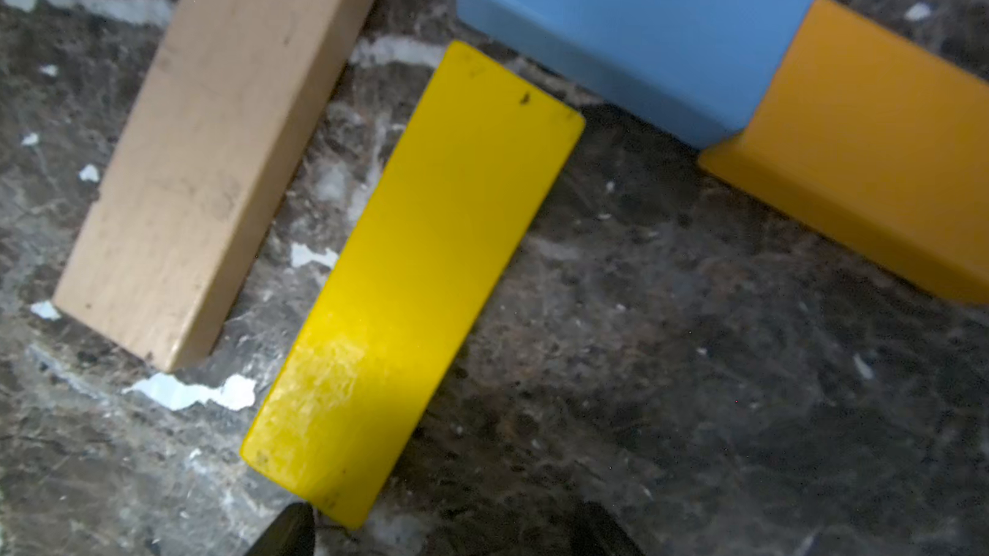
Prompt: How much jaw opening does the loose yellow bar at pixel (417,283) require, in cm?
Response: Probably around 2.9 centimeters.

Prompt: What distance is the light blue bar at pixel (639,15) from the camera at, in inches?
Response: Estimated at 3.0 inches.

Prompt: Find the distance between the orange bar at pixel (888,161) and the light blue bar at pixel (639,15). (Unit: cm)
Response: I get 5.2 centimeters.

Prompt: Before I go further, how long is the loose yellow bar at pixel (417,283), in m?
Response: My estimate is 0.089 meters.

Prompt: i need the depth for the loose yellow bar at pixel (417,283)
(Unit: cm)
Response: I'd say 8.1 centimeters.

